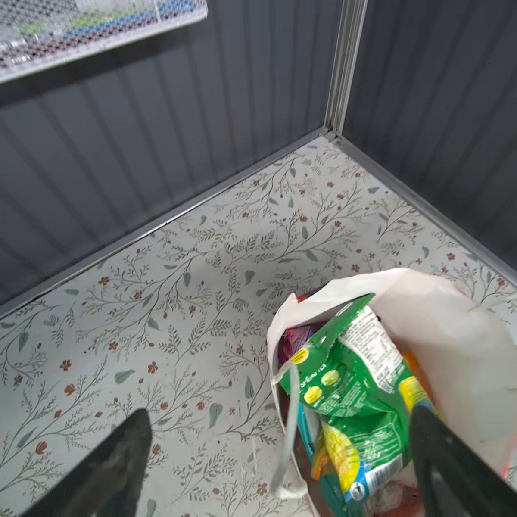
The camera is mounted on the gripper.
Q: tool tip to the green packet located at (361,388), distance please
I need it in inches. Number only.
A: 7.4
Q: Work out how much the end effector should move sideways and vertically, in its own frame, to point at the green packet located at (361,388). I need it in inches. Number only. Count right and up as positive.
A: (2.9, -4.9)
